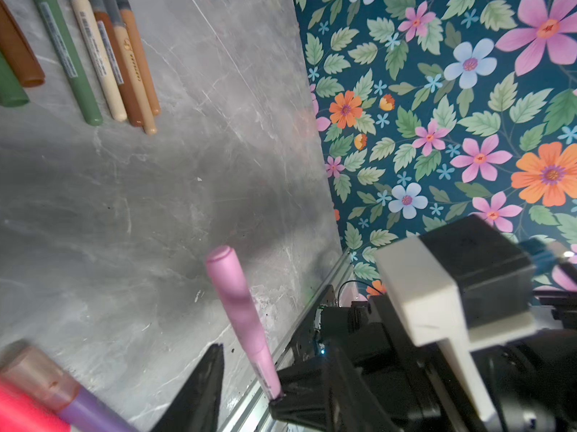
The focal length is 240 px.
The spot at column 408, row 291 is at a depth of 0.09 meters.
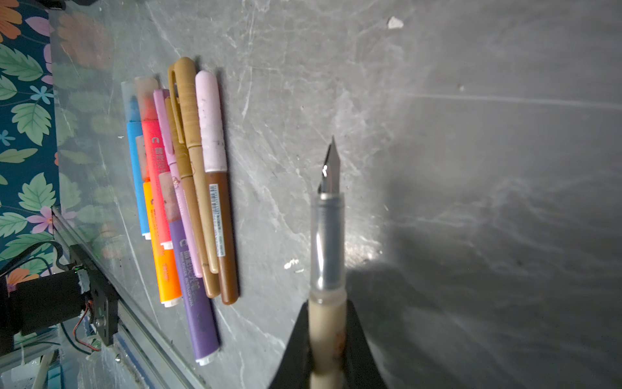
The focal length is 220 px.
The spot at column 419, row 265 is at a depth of 0.08 meters.
